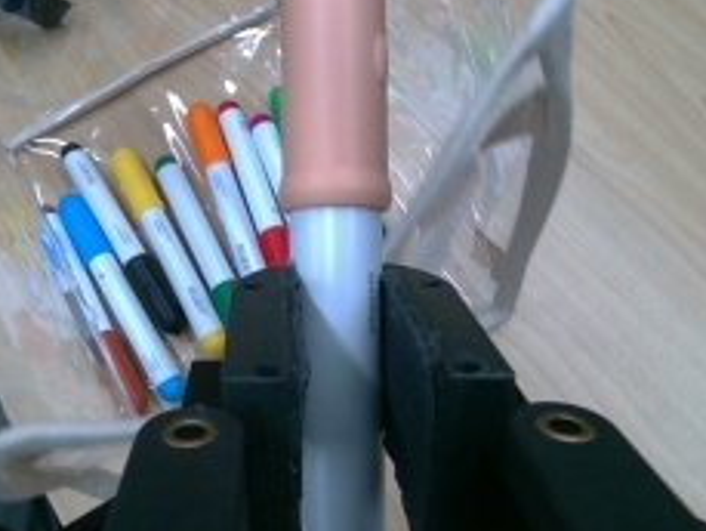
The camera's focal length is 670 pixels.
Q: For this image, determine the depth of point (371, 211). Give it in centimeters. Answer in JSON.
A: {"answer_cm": 10.4}
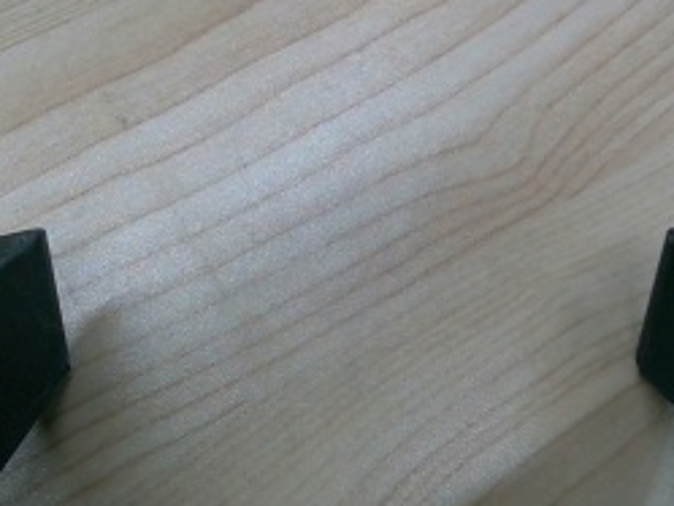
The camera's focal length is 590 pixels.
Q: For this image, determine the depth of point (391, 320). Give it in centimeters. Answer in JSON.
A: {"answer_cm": 9.8}
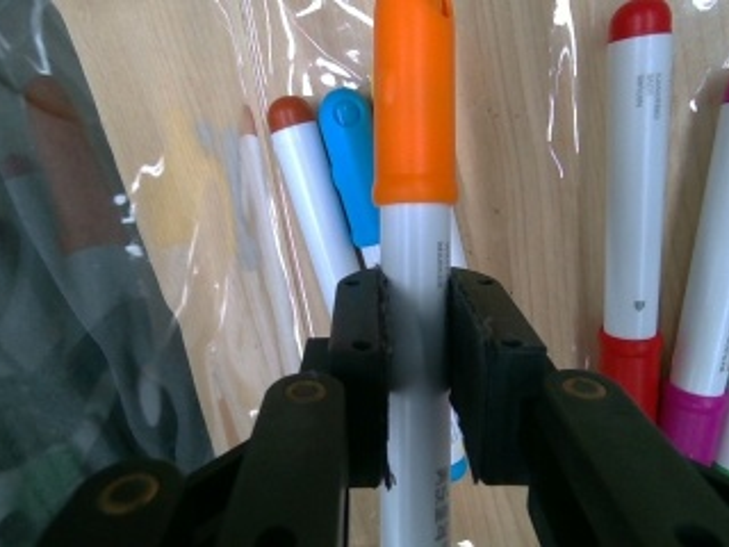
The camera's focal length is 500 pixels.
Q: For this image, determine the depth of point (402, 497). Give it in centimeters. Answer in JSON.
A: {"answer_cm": 10.2}
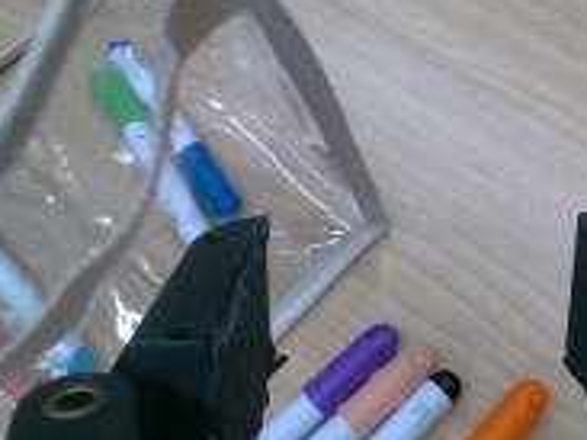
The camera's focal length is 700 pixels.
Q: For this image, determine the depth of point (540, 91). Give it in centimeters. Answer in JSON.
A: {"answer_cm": 34.9}
